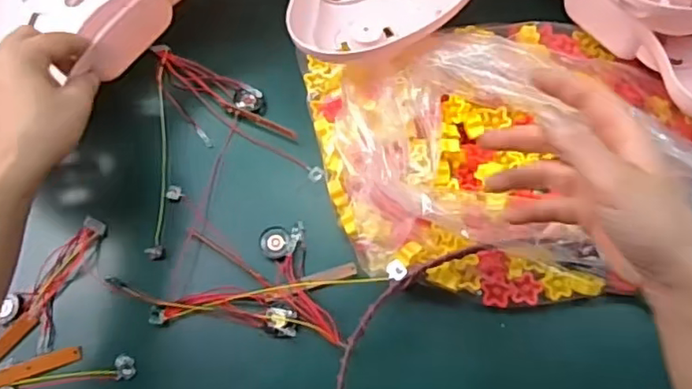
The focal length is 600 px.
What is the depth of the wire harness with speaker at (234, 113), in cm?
55.6
